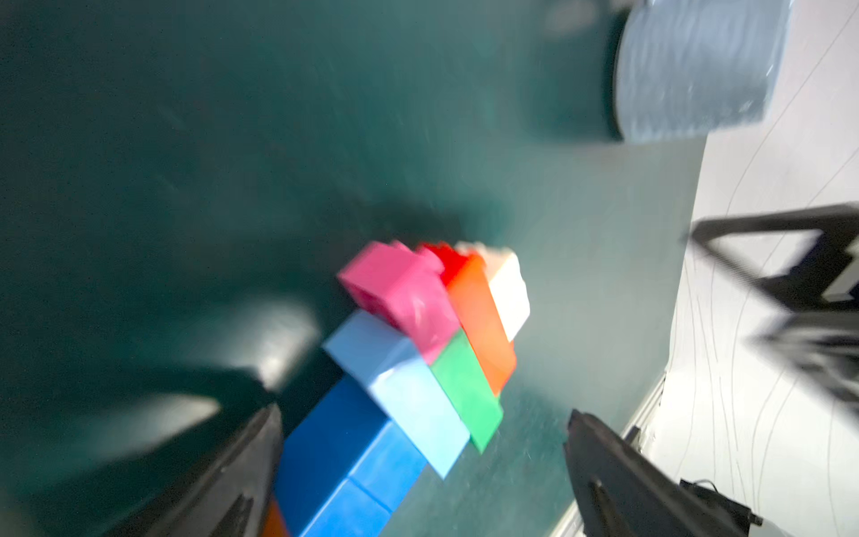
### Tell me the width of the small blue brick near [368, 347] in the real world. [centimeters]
1.8 cm.

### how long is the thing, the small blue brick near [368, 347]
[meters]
0.064 m.

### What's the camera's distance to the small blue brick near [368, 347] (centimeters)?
9.8 cm.

